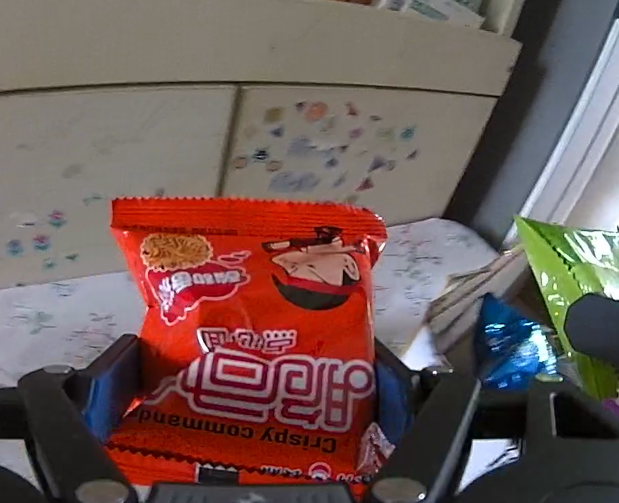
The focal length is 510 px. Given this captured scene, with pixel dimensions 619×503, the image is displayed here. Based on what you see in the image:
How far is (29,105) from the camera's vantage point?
23.3 centimetres

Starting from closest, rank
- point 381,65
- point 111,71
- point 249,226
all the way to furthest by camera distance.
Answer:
point 249,226 → point 111,71 → point 381,65

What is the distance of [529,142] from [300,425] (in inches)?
19.02

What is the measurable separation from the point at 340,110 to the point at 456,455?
309mm

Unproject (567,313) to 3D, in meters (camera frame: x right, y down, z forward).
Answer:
(0.078, 0.019, 0.138)

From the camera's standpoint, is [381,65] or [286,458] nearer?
[286,458]

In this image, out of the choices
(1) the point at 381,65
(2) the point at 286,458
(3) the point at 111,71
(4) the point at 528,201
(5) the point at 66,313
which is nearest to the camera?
(2) the point at 286,458

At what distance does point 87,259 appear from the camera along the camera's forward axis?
1.070ft

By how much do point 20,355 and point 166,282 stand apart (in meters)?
0.21

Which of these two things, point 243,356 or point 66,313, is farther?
point 66,313

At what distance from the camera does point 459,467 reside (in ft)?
0.22

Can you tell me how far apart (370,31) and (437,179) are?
0.19 metres

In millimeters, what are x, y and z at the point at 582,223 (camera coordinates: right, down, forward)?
(299, -26, 490)

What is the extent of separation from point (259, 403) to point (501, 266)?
0.25m

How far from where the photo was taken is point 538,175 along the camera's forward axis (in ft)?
1.64

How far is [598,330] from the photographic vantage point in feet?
0.42

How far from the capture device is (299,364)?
120mm

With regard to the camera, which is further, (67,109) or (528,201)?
(528,201)

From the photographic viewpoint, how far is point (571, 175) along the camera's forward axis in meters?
0.45

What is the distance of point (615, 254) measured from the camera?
0.529ft

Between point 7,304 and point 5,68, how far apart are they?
0.17 m

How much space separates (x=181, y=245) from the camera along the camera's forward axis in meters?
0.14

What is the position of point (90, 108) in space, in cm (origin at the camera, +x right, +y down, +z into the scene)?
(-12.1, -8.0, 25.5)
